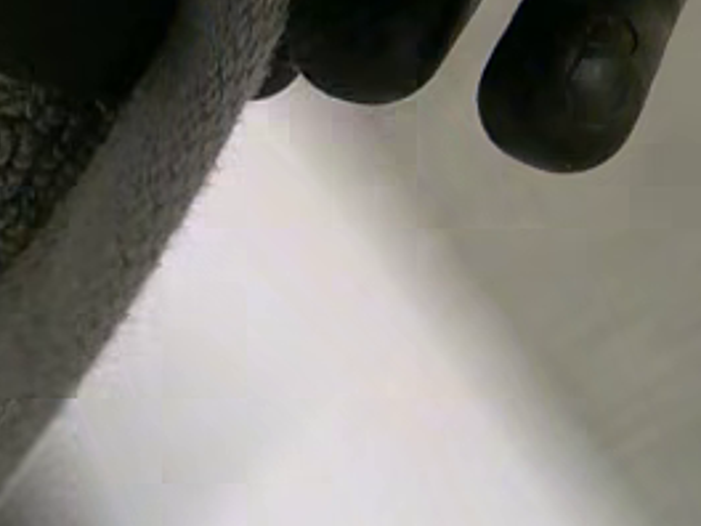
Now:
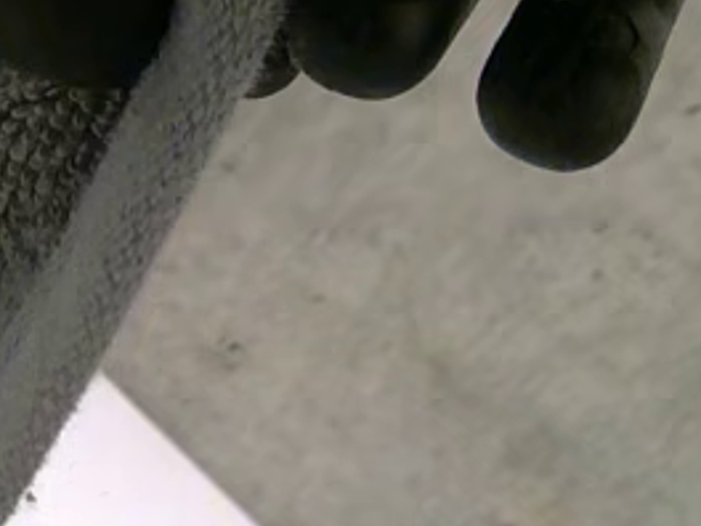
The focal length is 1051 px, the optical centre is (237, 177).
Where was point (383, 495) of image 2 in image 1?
[538, 285]
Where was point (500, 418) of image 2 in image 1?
[697, 233]
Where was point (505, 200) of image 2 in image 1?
out of view
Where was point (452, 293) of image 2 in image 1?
[680, 83]
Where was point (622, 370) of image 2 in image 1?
out of view
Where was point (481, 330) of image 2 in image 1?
out of view
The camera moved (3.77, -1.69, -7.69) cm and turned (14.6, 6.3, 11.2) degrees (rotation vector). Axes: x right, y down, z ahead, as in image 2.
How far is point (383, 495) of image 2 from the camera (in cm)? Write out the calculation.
Same point in image 1: (538, 285)
Lens distortion: small
With the camera's turn undone = (538, 285) rotated by (-14.6, -6.3, -11.2) degrees = (471, 508)
Disparity in x = 471 - 383 = 88 px
Pixels from centre = 471 - 237 = 234 px
Depth = (focal length · move right - pixels from centre · move ahead) / disparity = (1051 · 3.77 - 234 · (-7.69)) / 88 = (3962.27 - (-1799.46)) / 88 = 5761.73 / 88 = 65.5 cm
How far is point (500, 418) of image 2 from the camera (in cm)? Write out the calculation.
Same point in image 1: (697, 233)
Lens distortion: small
With the camera's turn undone = (697, 233) rotated by (-14.6, -6.3, -11.2) degrees = (607, 420)
Disparity in x = 607 - 500 = 107 px
Pixels from centre = 607 - 237 = 370 px
Depth = (focal length · move right - pixels from centre · move ahead) / disparity = (1051 · 3.77 - 370 · (-7.69)) / 107 = (3962.27 - (-2845.3)) / 107 = 6807.57 / 107 = 63.6 cm
